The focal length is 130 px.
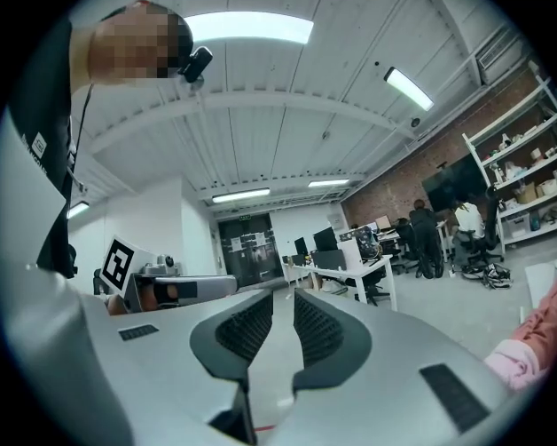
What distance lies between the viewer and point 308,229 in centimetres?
498.4

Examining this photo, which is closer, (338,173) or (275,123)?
(275,123)

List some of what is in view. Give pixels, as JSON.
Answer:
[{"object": "pink cloth", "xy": [527, 351]}]

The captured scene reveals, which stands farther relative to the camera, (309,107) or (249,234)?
(249,234)

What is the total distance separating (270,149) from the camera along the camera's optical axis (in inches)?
95.08

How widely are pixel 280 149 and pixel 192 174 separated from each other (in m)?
1.944

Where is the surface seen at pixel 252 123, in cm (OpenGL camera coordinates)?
(-41.3, 152.8, -177.0)

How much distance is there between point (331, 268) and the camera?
68.00 inches

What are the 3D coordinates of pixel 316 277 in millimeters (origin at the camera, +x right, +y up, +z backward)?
(727, -1061, -2428)

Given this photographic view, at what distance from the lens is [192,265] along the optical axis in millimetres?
2155

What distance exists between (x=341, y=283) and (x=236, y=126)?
3.311 m

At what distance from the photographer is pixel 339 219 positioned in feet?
17.106

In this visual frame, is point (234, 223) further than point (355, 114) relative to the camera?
Yes

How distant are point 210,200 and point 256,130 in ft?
8.599

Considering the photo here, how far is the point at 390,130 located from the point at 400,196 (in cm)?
191.0

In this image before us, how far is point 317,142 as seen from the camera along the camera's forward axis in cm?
242.8

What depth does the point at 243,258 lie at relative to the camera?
4705 mm

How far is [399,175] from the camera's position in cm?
287.2
